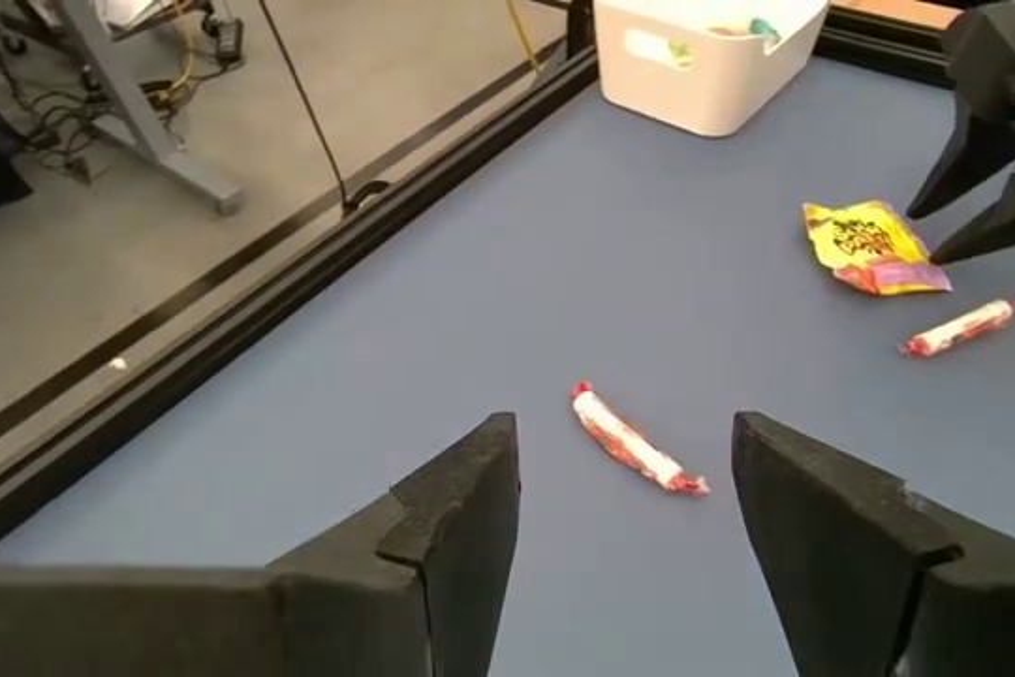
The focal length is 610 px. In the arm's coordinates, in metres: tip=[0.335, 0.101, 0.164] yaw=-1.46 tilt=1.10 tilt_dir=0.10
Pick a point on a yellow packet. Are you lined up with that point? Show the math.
Yellow packet: pixel (869, 247)
Spot straight below the gripper: below the picture
Error right in the picture ≈ 0.177 m
Error up in the picture ≈ 0.239 m
Picture right, in the arm's axes = (cos(yaw), sin(yaw)) = (cos(-1.46), sin(-1.46)) = (0.111, -0.994)
Picture up, in the arm's axes = (-sin(yaw), cos(yaw)) = (0.994, 0.111)
Move = error right × picture right + error up × picture up = 0.177 × (0.111, -0.994) + 0.239 × (0.994, 0.111) = (0.257, -0.149) m
Goal = tip + move = (0.335, 0.101) + (0.257, -0.149) = (0.592, -0.048) m
Length of the move = √(0.257² + (-0.149)²) = 0.297 m
Lined up (within 0.02 m)? 0.297 ≥ 0.02, so no
